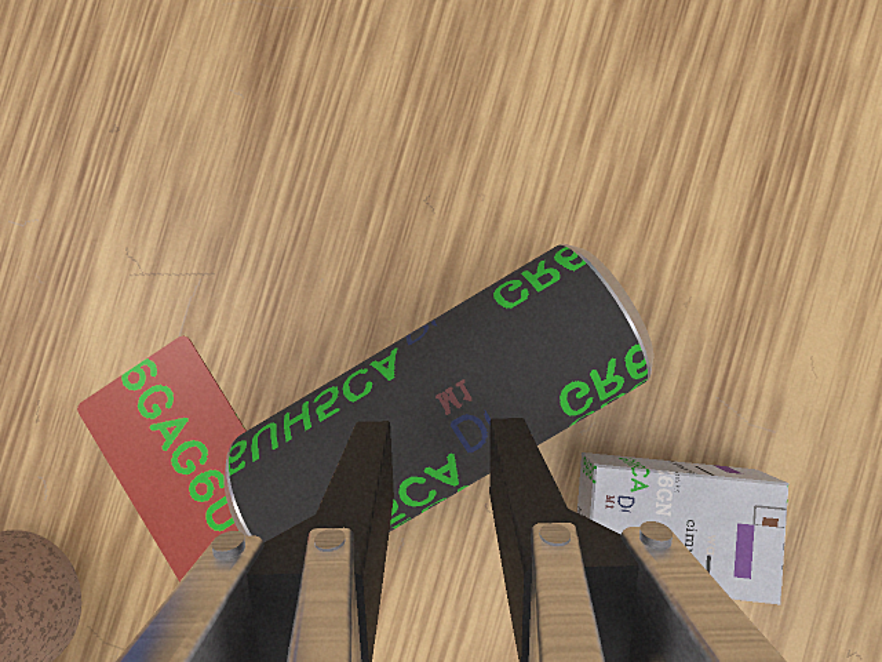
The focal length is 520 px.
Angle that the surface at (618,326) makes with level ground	8°
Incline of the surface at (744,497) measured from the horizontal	0°
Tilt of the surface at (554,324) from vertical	78°
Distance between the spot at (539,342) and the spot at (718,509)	3.5 inches
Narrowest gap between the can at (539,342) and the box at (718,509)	0.7 inches
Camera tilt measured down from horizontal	86°
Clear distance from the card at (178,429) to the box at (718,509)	4.2 inches
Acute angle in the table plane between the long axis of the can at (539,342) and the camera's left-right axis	31°
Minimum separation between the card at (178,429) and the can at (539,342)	0.2 inches
